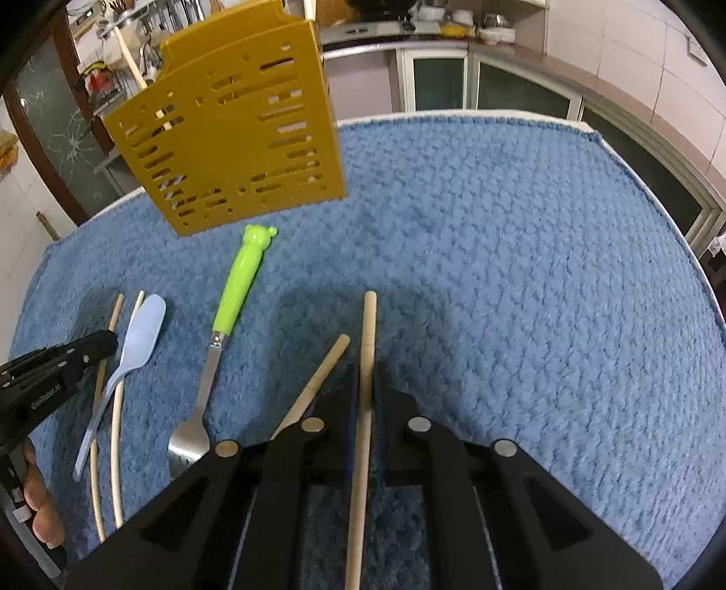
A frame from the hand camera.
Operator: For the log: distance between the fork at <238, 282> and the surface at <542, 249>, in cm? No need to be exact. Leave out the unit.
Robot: 19
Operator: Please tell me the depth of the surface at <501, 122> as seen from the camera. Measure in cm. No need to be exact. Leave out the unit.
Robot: 25
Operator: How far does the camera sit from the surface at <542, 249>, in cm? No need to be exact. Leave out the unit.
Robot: 15
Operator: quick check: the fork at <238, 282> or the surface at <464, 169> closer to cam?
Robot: fork at <238, 282>
